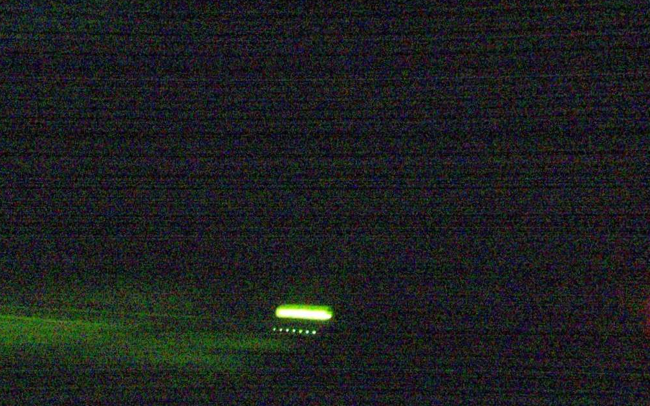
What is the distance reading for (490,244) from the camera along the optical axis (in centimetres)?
1759

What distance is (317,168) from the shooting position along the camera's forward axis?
20.2 metres

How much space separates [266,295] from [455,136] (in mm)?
9339

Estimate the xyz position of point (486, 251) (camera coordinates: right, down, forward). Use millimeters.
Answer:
(4152, 1233, 17321)

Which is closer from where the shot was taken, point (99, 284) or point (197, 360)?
point (197, 360)

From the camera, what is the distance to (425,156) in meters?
21.0

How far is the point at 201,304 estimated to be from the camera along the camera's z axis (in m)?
15.4

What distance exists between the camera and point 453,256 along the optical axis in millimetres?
16860

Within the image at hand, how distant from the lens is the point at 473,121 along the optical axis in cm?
1953

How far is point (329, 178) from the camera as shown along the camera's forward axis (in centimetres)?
1973

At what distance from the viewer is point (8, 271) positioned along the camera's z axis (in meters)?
19.4

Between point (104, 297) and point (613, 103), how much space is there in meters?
15.6

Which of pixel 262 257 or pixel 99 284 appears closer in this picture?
pixel 99 284

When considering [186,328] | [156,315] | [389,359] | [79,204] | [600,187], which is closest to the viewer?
[389,359]

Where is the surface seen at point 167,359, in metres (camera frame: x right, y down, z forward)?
(-2.14, 2.05, 8.33)

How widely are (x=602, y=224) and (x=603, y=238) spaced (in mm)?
568

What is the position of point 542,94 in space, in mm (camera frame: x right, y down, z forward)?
(6064, -2937, 19203)

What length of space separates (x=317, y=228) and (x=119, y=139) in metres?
11.7

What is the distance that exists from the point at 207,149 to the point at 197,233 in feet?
13.7

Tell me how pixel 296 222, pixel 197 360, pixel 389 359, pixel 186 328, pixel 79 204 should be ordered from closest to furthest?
pixel 389 359, pixel 197 360, pixel 186 328, pixel 296 222, pixel 79 204

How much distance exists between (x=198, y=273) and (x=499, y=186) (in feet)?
31.6

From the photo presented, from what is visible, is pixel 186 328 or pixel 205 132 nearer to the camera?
pixel 186 328

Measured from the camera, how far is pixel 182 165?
2428cm
